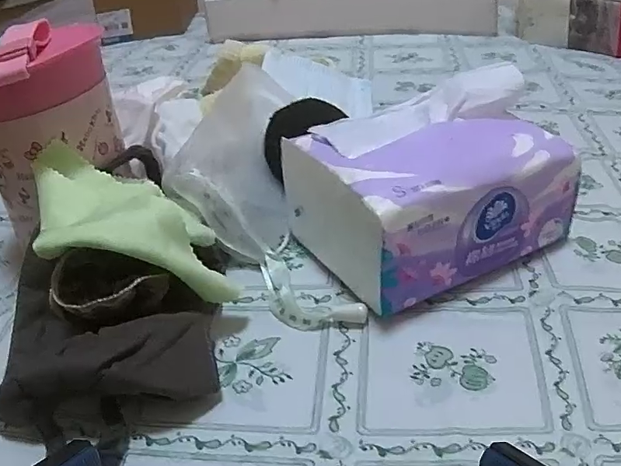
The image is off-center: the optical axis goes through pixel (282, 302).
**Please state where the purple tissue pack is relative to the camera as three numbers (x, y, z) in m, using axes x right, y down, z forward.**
0.070, -0.046, 0.253

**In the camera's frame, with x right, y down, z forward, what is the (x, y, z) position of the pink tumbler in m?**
-0.132, -0.114, 0.272

